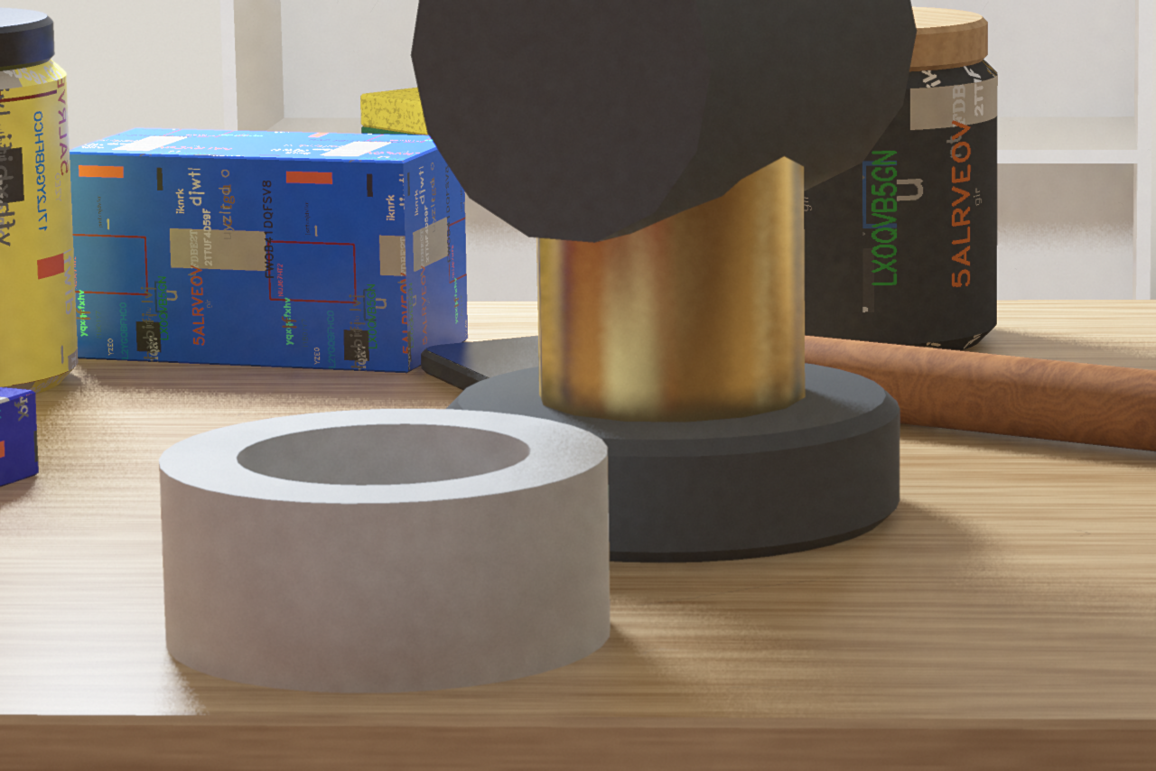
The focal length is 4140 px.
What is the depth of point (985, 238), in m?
1.445
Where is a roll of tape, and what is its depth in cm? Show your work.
Pixel: (385, 550)
Edges: (163, 554), (608, 547)
Span in the image = √((608 - 163)² + (554 - 547)²) = 445 px
True span ≈ 11.3 cm
Distance from the camera = focal length · true span / span in the image = 4140 · 11.3 / 445 = 105.1 cm
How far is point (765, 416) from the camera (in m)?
1.171
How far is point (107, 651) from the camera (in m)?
1.065
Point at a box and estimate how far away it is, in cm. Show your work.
Pixel: (267, 249)
Edges: (73, 245), (465, 255)
Span in the image = √((465 - 73)² + (255 - 245)²) = 392 px
True span ≈ 13.8 cm
Distance from the camera = focal length · true span / span in the image = 4140 · 13.8 / 392 = 145.7 cm
